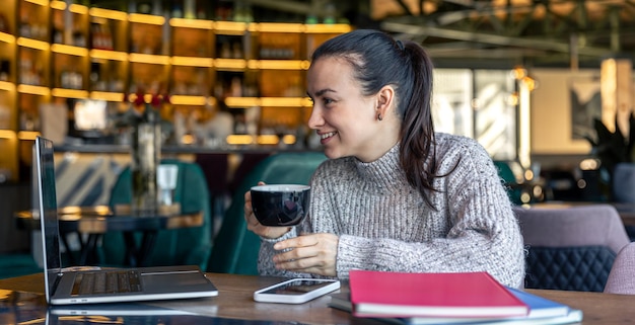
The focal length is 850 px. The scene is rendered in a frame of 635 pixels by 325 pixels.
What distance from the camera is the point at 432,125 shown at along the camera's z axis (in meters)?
1.62

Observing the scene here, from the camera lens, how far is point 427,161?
156cm

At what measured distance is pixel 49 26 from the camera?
8.37m

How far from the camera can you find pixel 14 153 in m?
8.09

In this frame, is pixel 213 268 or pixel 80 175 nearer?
pixel 213 268

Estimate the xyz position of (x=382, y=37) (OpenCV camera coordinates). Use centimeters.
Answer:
(13, -24, 162)

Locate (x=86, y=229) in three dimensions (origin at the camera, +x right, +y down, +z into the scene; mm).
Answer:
(-890, 258, 3271)

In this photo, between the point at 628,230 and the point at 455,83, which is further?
the point at 455,83

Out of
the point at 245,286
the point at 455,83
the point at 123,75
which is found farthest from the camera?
the point at 455,83

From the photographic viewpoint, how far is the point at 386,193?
63.1 inches

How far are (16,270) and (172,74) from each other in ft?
13.2

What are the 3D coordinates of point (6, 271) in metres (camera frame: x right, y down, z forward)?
(-2.41, 0.85, 6.58)

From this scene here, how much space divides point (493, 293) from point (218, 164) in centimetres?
598

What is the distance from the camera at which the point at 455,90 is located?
706 inches

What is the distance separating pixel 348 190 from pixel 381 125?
0.17m

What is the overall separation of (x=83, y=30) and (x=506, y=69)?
11100mm

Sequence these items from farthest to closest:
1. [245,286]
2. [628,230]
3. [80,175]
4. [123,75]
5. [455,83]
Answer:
[455,83], [123,75], [80,175], [628,230], [245,286]

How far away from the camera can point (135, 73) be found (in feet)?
32.3

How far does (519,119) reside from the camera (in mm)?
18062

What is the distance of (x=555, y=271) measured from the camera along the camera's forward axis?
8.46 ft

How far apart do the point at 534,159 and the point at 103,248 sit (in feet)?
46.8

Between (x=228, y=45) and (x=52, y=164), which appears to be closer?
(x=52, y=164)

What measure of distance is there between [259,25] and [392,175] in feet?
29.2
